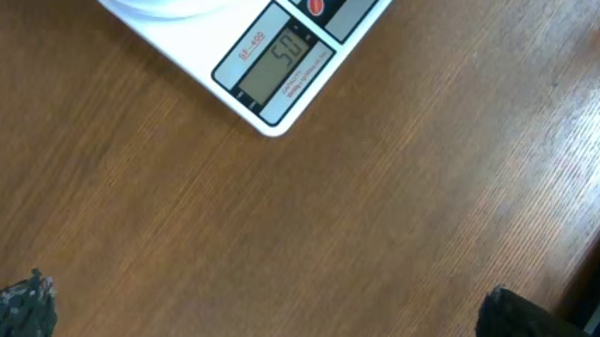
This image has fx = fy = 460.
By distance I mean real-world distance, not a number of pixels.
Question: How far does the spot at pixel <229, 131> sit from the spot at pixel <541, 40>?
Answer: 23.2 cm

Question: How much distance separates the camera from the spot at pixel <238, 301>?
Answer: 30.9 cm

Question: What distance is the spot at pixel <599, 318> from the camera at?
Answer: 30.4 cm

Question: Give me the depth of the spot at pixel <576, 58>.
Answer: 33.2 cm

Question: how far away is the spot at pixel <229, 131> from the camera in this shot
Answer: 31.6 cm

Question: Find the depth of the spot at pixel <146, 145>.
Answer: 31.2 cm

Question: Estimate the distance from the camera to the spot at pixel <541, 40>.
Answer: 33.2 cm

